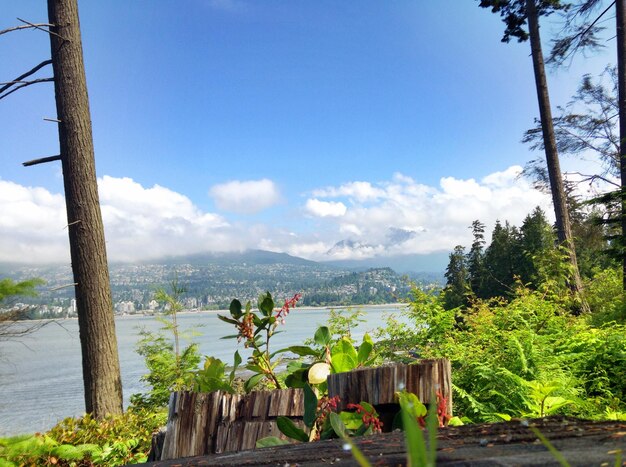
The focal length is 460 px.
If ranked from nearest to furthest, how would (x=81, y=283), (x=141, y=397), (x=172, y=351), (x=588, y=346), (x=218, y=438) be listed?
(x=218, y=438)
(x=588, y=346)
(x=81, y=283)
(x=141, y=397)
(x=172, y=351)

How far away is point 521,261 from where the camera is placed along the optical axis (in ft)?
102

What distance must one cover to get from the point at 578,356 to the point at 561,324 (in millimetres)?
1709

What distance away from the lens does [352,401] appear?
1714mm

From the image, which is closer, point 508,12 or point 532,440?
point 532,440

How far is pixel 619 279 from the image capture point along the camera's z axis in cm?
1077

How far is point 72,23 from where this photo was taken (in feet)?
20.3

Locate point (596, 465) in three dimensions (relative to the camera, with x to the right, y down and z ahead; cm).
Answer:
(28, 23, 45)

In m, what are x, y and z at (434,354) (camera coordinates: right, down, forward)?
(1.29, 1.28, 4.90)

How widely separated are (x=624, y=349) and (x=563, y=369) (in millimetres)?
545

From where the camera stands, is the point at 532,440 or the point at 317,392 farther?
the point at 317,392

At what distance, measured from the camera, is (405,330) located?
5.95 m

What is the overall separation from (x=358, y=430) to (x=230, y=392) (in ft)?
3.10

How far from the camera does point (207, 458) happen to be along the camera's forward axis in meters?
1.06

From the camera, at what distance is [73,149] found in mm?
5969

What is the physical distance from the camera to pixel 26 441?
8.96ft

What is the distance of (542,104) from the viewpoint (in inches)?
475

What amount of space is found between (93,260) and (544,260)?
868 cm

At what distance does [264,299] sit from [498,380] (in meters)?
1.87

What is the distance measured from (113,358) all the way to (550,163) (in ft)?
36.0

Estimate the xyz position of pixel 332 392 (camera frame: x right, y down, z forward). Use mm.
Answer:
(74, 604, 1757)

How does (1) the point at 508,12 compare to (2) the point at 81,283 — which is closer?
(2) the point at 81,283

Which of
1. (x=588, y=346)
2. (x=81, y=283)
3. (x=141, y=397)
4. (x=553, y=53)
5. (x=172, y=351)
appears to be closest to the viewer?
(x=588, y=346)
